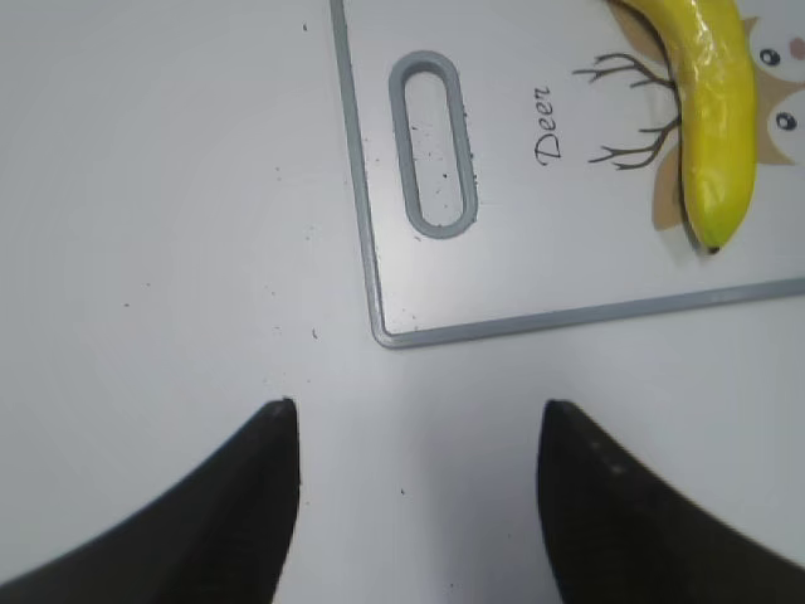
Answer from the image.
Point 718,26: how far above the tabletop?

4 centimeters

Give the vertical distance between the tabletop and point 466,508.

0 centimeters

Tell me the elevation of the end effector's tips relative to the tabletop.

22 centimeters

